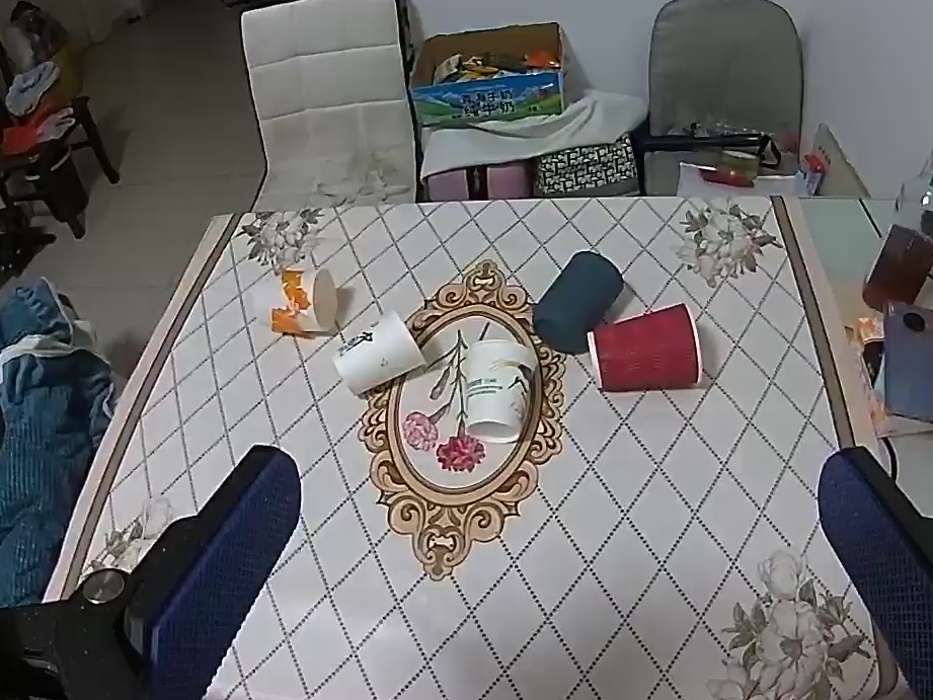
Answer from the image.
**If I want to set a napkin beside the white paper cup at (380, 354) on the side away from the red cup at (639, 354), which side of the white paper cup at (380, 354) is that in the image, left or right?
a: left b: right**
a

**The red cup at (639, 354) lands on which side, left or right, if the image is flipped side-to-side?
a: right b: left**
b

